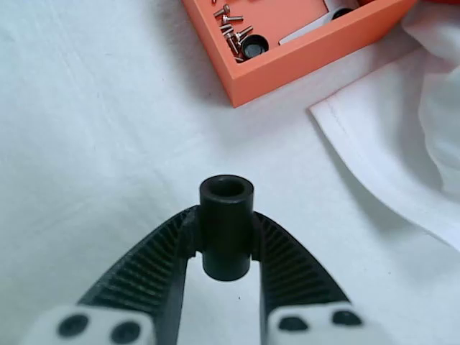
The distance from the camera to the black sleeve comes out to 12cm.
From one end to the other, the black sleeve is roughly 4cm.
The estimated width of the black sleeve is 2cm.
